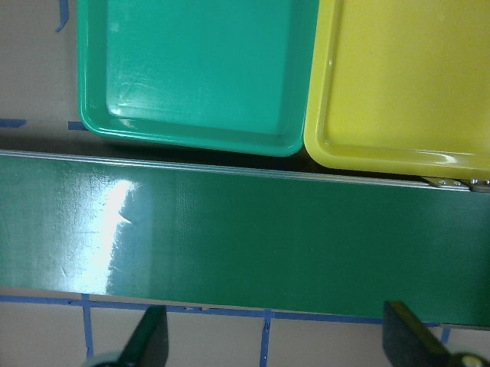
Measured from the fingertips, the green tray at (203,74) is 30 cm away.
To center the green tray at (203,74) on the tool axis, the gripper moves 6 cm left and 15 cm up.
